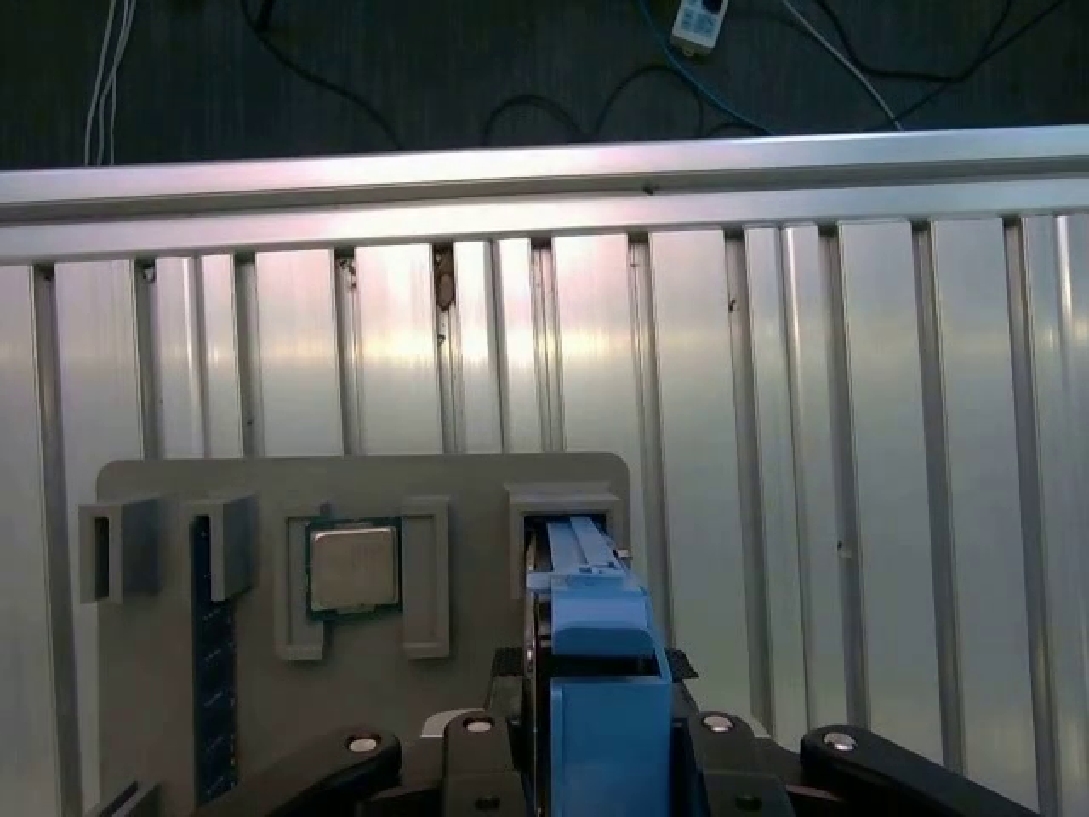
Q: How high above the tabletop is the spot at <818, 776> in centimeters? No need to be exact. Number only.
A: 17
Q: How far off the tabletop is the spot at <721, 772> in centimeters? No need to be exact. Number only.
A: 18
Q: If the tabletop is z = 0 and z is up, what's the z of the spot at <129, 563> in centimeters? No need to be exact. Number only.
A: 2
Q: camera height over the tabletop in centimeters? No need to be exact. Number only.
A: 27
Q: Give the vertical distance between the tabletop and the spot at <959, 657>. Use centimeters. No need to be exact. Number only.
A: 0
